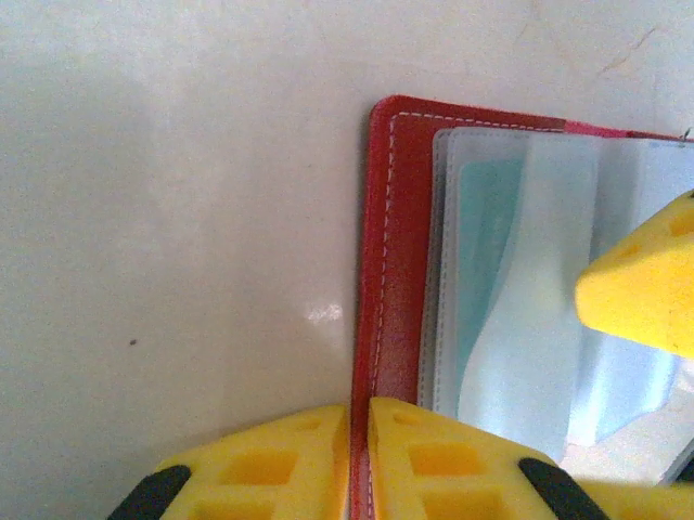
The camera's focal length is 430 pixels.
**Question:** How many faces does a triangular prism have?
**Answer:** Five faces

**Question:** Can you tell how far the stitched red card holder located at (396,249) is from the camera? A rough figure will do.
**Answer:** 3 inches

**Question:** What distance separates the spot at (284,39) from the camera? A rough figure will do.
**Answer:** 3 inches

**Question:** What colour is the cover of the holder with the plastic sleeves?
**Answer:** The cover is red.

**Question:** Could you estimate how far the spot at (567,295) is from the camera? A rough figure will do.
**Answer:** 4 inches

**Question:** Measure the stitched red card holder located at (396,249) to the smooth white table located at (164,217), straight line. A rough figure will do.
**Answer:** 2 inches

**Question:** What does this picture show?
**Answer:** Yellow gripper fingers are at the edge of an open holder with clear plastic sleeves, lying on a smooth pale surface, with another yellow gripper part at the right.

